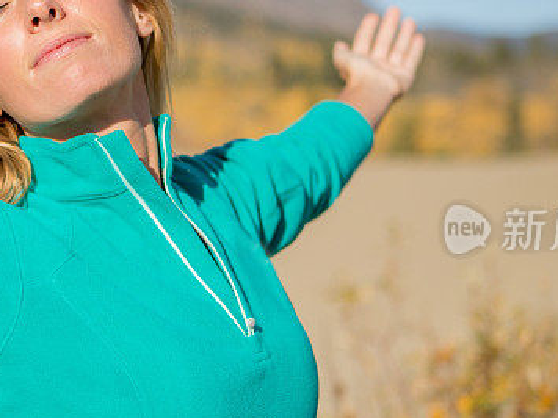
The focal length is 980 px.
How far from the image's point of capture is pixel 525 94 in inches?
957

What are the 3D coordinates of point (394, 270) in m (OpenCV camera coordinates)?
(0.37, 0.20, 3.26)

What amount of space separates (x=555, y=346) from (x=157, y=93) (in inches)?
79.2

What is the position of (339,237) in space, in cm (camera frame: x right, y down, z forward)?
(57, 27, 955)

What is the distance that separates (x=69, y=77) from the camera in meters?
1.21

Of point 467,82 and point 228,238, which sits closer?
point 228,238

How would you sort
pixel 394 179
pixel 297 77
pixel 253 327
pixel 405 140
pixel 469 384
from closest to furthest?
1. pixel 253 327
2. pixel 469 384
3. pixel 394 179
4. pixel 405 140
5. pixel 297 77

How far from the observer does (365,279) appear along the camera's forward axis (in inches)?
324

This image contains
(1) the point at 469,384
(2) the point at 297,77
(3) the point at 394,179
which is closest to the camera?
(1) the point at 469,384

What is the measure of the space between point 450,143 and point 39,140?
18.3 m

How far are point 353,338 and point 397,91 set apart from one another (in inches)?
57.4

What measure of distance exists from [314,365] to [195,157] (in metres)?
0.46

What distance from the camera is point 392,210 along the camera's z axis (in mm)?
10238

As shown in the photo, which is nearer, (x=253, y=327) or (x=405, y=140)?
(x=253, y=327)

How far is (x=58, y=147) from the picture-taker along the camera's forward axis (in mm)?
1185

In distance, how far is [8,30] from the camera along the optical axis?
4.04ft

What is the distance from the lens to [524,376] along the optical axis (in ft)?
9.59

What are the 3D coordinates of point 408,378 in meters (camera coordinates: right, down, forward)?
(0.50, 0.66, 3.89)

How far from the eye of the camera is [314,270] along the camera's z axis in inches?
346

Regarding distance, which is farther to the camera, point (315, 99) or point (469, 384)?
point (315, 99)

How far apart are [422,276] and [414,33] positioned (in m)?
6.35

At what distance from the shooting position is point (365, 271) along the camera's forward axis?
868 centimetres

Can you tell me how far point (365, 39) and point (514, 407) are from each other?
132cm
